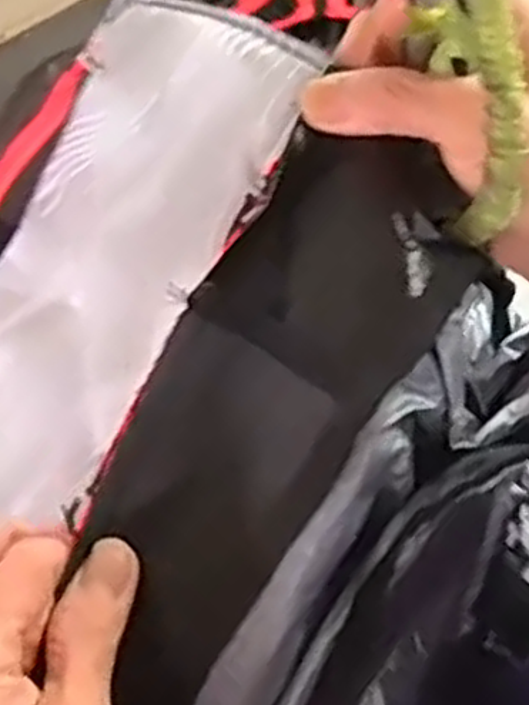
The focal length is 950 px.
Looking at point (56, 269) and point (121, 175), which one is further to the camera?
point (56, 269)

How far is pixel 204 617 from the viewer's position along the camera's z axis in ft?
1.037

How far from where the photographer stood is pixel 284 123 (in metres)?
0.313

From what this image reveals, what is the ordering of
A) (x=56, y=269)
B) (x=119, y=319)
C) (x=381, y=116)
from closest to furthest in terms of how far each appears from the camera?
(x=381, y=116)
(x=119, y=319)
(x=56, y=269)

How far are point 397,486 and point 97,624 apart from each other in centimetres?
11.0

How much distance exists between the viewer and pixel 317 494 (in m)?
0.291

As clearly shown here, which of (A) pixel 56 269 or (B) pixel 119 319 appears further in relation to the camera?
(A) pixel 56 269

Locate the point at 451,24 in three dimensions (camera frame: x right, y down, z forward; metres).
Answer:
(0.056, -0.098, 0.274)

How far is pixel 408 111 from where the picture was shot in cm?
29.2

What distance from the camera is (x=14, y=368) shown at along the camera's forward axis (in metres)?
0.528

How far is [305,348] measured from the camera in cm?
29.9

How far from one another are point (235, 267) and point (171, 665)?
12.2cm

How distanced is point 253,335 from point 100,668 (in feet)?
0.346

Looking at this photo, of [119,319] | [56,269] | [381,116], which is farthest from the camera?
[56,269]

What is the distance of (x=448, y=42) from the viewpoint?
0.916 ft

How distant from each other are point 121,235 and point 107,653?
0.203 metres

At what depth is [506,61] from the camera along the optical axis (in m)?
0.262

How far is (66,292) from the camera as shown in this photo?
50.2 centimetres

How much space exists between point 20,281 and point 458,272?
0.324 metres

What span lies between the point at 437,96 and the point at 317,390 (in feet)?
0.321

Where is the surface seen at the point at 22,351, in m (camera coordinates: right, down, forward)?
(-0.133, -0.002, 0.528)

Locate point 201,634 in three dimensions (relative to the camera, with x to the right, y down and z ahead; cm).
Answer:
(-2.0, 8.5, 31.5)
